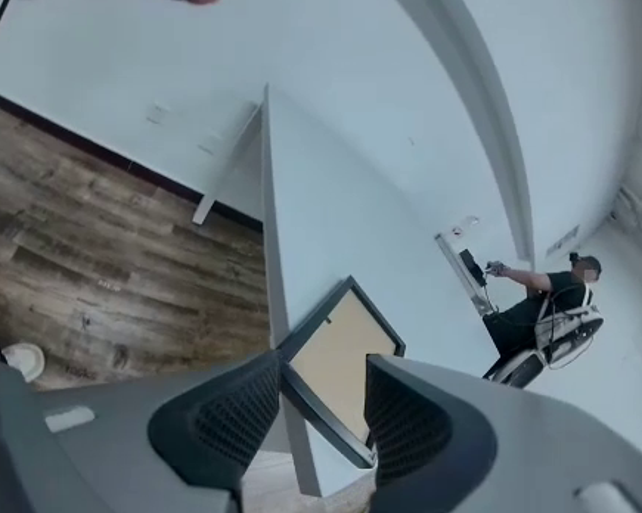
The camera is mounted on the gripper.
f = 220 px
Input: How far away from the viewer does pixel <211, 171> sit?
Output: 950 mm
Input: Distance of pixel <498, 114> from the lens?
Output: 859 mm
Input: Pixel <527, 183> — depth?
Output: 1107 mm
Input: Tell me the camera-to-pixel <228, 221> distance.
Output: 1180 mm
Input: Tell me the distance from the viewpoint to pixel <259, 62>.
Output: 646 mm
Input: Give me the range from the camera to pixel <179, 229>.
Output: 949 mm
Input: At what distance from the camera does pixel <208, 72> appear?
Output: 637 mm
